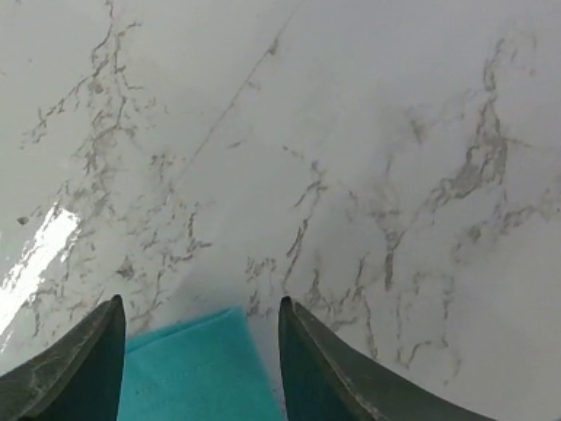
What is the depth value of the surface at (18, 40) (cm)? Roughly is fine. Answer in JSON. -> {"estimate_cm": 18}
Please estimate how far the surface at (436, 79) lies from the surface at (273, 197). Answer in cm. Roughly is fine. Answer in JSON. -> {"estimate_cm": 6}
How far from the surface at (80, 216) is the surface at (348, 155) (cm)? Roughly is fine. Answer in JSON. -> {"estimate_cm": 9}
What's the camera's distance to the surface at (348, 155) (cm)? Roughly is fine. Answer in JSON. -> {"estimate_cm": 18}
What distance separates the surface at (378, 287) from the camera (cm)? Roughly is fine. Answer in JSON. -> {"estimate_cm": 18}
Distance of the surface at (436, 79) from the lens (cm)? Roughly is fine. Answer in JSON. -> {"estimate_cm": 18}
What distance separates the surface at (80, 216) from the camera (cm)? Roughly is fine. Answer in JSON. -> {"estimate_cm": 17}
